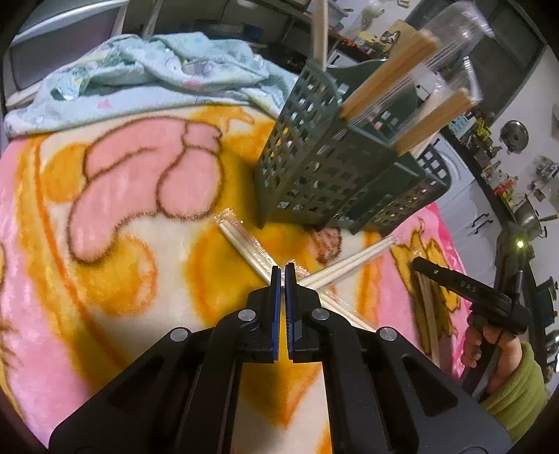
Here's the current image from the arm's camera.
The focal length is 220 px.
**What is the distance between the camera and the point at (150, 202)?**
143 millimeters.

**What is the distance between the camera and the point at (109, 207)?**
124 millimeters.

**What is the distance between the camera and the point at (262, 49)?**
649 millimeters.

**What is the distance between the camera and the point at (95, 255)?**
103 millimeters.

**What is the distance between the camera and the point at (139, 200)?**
139 millimeters.

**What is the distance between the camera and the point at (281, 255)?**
171 millimeters.

